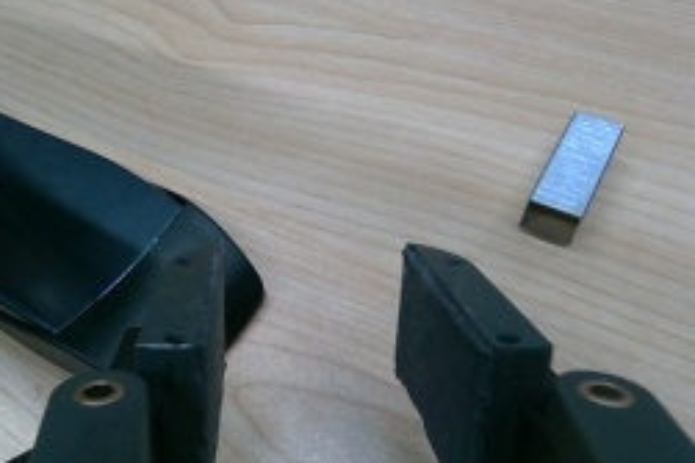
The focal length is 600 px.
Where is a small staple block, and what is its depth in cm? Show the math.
Location: (571, 178)
Edges: (549, 166), (596, 189)
Apparent span = sqrt((596 - 549)^2 + (189 - 166)^2) = 52 px
Physical span: about 1.2 cm
Depth = focal length * physical span / apparent span = 600 * 1.2 / 52 = 13.8 cm
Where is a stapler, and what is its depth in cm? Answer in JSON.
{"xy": [62, 234], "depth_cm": 14.5}
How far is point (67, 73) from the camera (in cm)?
21.1
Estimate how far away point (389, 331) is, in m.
0.136
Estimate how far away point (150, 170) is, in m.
0.176
